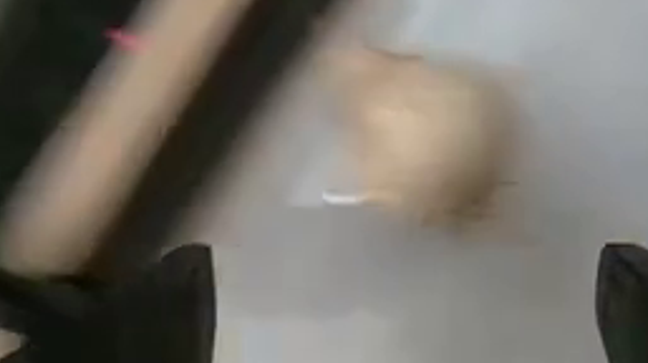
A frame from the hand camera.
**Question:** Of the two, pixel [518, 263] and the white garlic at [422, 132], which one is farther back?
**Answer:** Pixel [518, 263].

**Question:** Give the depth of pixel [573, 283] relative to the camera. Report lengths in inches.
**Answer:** About 8.8 in.

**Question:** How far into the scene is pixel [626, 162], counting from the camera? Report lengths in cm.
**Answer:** About 22.3 cm.

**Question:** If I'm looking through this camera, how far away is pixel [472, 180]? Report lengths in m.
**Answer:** About 0.189 m.

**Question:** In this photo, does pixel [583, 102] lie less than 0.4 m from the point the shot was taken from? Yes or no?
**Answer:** Yes.

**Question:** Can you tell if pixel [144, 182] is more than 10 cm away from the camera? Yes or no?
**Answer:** Yes.

